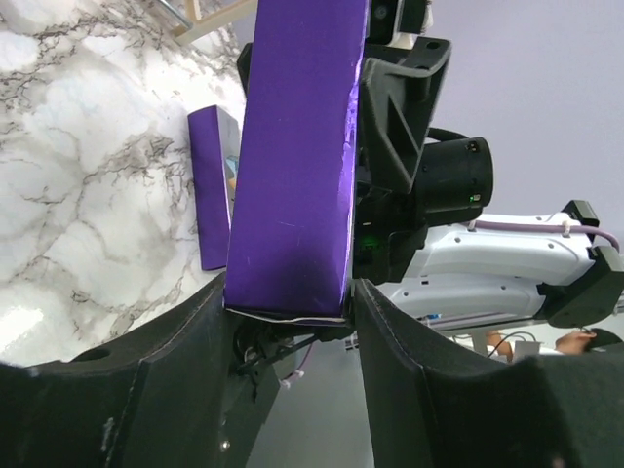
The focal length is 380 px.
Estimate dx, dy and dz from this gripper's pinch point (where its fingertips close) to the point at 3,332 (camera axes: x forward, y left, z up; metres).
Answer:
(0.067, 0.172, -0.035)

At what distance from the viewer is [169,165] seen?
393 mm

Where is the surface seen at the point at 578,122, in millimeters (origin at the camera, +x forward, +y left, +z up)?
(588, -412, 181)

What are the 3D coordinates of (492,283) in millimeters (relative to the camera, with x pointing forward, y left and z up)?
(422, -198, -49)

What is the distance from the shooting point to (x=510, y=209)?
2.107 ft

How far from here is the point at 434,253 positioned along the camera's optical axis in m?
0.36

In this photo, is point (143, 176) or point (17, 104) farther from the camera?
point (143, 176)

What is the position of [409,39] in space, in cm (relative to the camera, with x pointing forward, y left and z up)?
(26.3, -6.5, 13.8)

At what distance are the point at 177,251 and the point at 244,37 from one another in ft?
1.59

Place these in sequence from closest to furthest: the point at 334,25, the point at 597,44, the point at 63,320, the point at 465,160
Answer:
the point at 334,25
the point at 63,320
the point at 465,160
the point at 597,44

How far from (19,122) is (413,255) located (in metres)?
0.32

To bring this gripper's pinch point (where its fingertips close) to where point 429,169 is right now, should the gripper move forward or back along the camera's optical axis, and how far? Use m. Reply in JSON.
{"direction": "forward", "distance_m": 0.139}

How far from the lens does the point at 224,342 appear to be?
0.381 ft

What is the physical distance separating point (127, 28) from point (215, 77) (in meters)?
0.17

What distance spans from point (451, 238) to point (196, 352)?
1.017 feet

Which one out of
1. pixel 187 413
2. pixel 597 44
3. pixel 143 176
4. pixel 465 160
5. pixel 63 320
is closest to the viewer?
pixel 187 413

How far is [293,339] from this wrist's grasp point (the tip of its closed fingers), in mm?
398

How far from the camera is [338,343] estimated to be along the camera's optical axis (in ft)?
2.54

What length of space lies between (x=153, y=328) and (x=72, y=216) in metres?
0.23

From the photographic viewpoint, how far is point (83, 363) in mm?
69

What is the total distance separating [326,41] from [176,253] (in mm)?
292

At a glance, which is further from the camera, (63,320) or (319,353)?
(319,353)

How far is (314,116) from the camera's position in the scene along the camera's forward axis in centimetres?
13.0

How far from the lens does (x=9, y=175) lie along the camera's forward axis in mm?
237

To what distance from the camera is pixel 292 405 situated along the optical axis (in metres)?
0.54

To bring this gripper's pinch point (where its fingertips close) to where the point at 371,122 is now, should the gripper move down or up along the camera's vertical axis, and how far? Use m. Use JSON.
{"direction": "up", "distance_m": 0.065}

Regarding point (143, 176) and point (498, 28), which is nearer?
point (143, 176)
